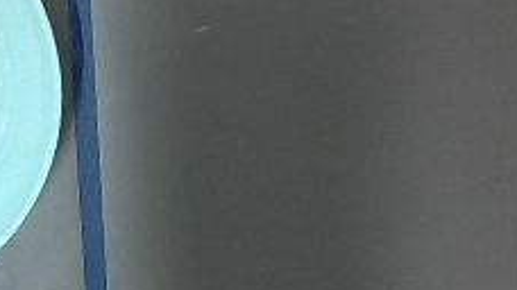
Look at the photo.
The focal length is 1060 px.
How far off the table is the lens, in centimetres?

Around 43.7 cm.

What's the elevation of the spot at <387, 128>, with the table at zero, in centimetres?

Around 0.0 cm.

